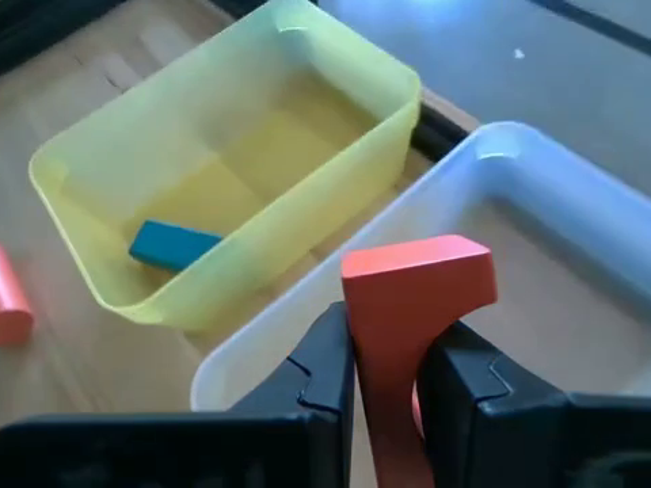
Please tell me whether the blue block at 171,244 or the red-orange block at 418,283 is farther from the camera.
blue block
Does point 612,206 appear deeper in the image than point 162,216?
no
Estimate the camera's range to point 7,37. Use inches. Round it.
16
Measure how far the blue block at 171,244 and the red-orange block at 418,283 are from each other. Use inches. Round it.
8
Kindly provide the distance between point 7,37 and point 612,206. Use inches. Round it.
19
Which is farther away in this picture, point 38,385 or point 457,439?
point 38,385
